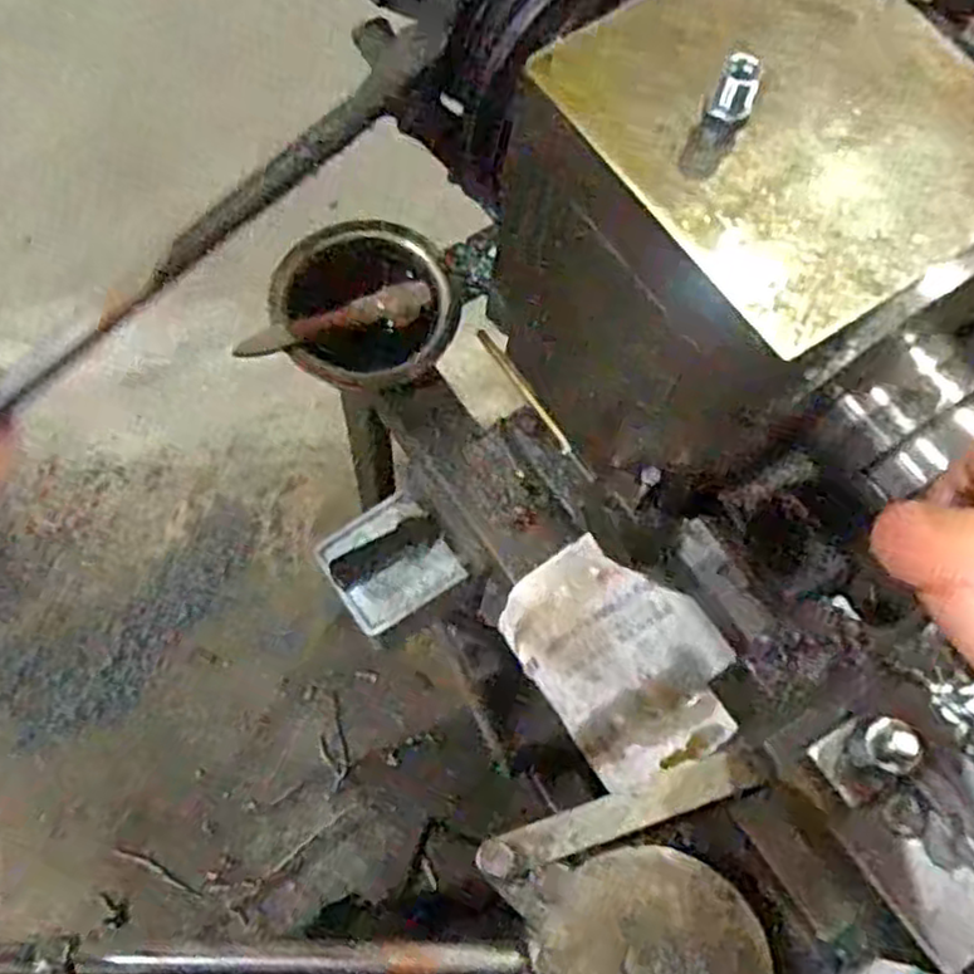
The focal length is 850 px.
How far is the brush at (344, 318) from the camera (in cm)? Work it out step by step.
Edges: (235, 346), (433, 296)
Actual size across the line of sight ≈ 14.7 cm
Size in the image = sqrt((433 - 235)^2 + (346 - 296)^2) = 204 px
Depth = focal length * actual size / size in the image = 850 * 14.7 / 204 = 61.2 cm
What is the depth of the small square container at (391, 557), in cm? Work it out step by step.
Edges: (338, 598), (441, 528)
Actual size across the line of sight ≈ 9.6 cm
Size in the image = sqrt((441 - 338)^2 + (598 - 528)^2) = 125 px
Depth = focal length * actual size / size in the image = 850 * 9.6 / 125 = 65.3 cm
